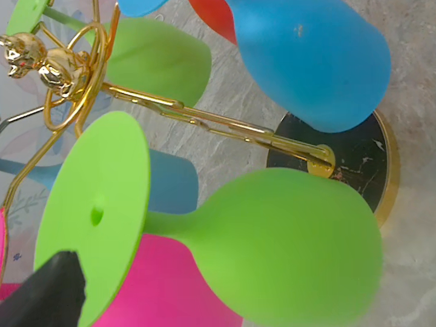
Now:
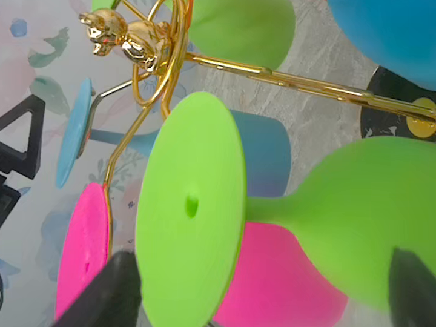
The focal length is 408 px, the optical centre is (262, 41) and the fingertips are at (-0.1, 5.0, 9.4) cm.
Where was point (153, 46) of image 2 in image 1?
[71, 73]
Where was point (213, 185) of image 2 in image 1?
[119, 196]
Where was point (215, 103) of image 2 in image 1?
[130, 121]
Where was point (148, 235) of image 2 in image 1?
[50, 243]
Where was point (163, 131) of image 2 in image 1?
[74, 149]
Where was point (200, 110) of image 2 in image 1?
[114, 127]
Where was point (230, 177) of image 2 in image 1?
[136, 189]
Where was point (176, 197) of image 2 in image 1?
[82, 207]
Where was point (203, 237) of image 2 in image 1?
[104, 242]
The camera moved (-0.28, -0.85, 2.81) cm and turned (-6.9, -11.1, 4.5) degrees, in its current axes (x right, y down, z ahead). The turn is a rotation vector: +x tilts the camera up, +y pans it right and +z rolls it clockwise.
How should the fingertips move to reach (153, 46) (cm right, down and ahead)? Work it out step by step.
Same point in image 1: (71, 73)
Lens distortion: small, but non-square pixels can throw off triangulation
Depth by eye ≈ 23.8 cm
Right of the camera = (x - centre x) × depth / focal length = (153 - 262) × 23.8 / 408 = -6.4 cm
Down from the camera = (y - centre y) × depth / focal length = (46 - 41) × 23.8 / 408 = 0.3 cm
Offset = (right, down, depth) - fingertips = (-6.4, 0.3, 23.8) - (-0.1, 5.0, 9.4) = (-6.3, -4.7, 14.4) cm
Would closing now pinch that exact spot? no
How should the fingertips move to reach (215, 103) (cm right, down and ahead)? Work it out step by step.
Same point in image 1: (130, 121)
Lens distortion: small, but non-square pixels can throw off triangulation
Depth by eye ≈ 15.2 cm
Right of the camera = (x - centre x) × depth / focal length = (215 - 262) × 15.2 / 408 = -1.8 cm
Down from the camera = (y - centre y) × depth / focal length = (103 - 41) × 15.2 / 408 = 2.3 cm
Offset = (right, down, depth) - fingertips = (-1.8, 2.3, 15.2) - (-0.1, 5.0, 9.4) = (-1.7, -2.7, 5.8) cm
Would closing now pinch that exact spot? no
